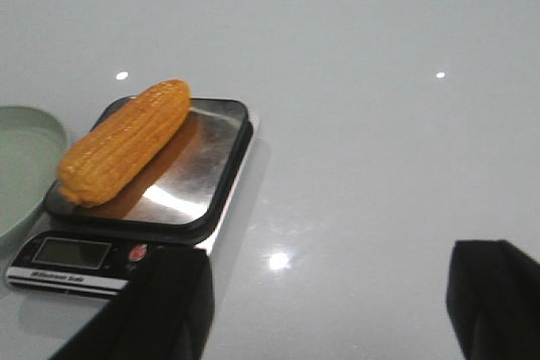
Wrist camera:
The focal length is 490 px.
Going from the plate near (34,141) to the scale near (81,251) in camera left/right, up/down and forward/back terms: 10.4 centimetres to the right, 8.2 centimetres down and 12.2 centimetres back.
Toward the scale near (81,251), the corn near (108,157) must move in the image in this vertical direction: down.
